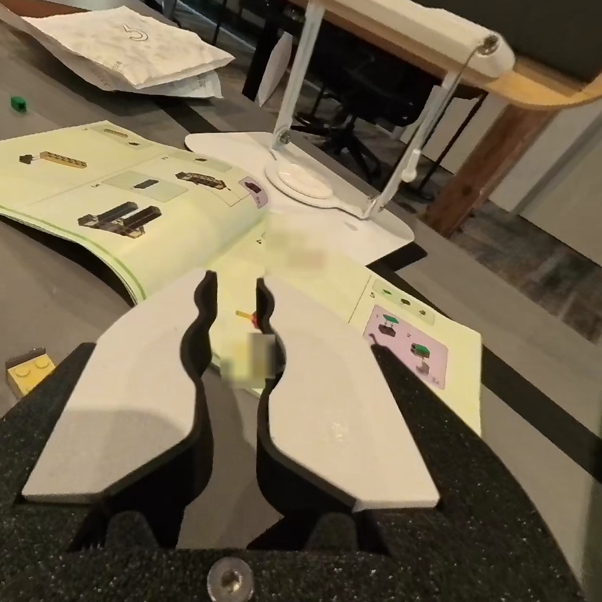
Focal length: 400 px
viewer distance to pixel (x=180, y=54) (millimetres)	432
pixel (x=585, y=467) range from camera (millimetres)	291
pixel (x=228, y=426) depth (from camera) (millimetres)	187
